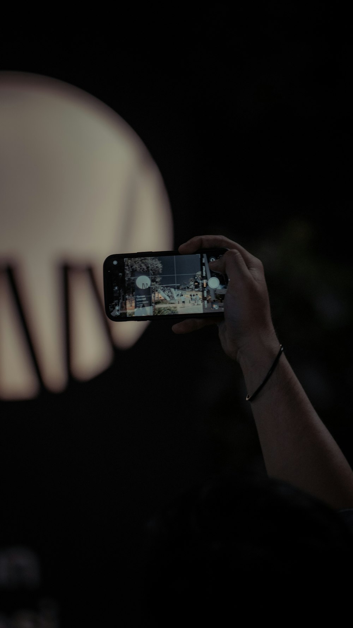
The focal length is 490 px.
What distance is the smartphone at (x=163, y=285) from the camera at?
59.5 cm, roughly.

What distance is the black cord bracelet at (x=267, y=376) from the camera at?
46.4 cm, roughly.

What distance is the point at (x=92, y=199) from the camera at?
76.1 cm, roughly.

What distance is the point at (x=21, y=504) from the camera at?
77.0 cm, roughly.

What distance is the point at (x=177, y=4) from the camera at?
75.2 cm, roughly.

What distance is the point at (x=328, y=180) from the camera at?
78.5 cm, roughly.

